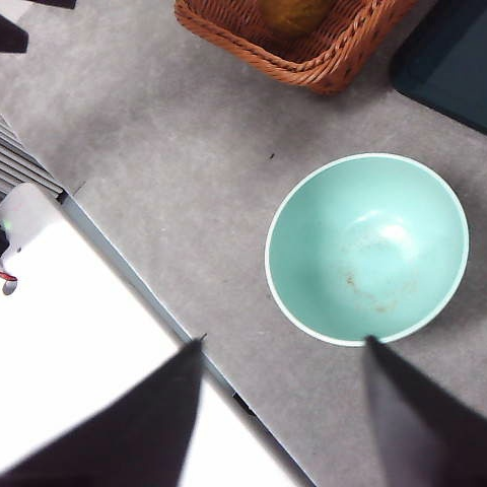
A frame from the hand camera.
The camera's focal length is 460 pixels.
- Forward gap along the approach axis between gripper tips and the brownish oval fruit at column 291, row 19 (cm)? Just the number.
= 31.4
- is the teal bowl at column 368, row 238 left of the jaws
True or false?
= false
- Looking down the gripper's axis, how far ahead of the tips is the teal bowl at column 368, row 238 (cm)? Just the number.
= 19.9
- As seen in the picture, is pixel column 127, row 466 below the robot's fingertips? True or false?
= true
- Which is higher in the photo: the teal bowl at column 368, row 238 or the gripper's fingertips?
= the teal bowl at column 368, row 238
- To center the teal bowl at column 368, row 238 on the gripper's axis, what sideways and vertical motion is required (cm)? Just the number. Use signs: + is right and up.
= (6.2, -4.3)
